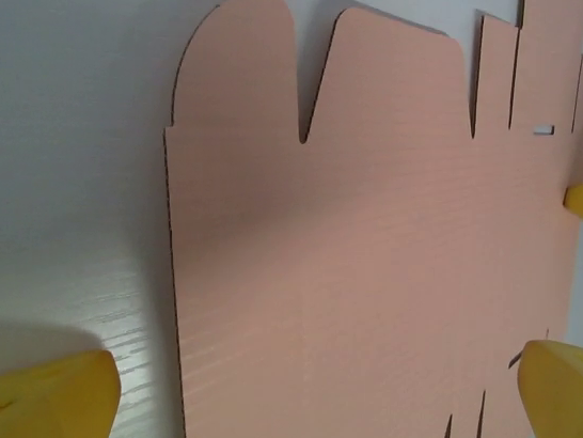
Prompt: From this vantage point, how far off is the point at (116, 360)?
A. 17 mm
B. 54 mm
C. 96 mm
D. 30 mm
Response: C

Prompt: From this vantage point, how far off is the point at (331, 123)?
A. 84 mm
B. 128 mm
C. 37 mm
D. 56 mm
Response: B

Prompt: From this vantage point, how far off is the point at (569, 151)?
A. 275 mm
B. 145 mm
C. 76 mm
Response: A

Prompt: From this vantage point, how far off is the point at (28, 115)?
A. 176 mm
B. 117 mm
C. 78 mm
Response: C

Prompt: From this vantage point, how far off is the point at (499, 288)?
A. 131 mm
B. 229 mm
Response: B

Prompt: From this vantage point, how far off is the point at (280, 41)?
A. 215 mm
B. 112 mm
Response: B

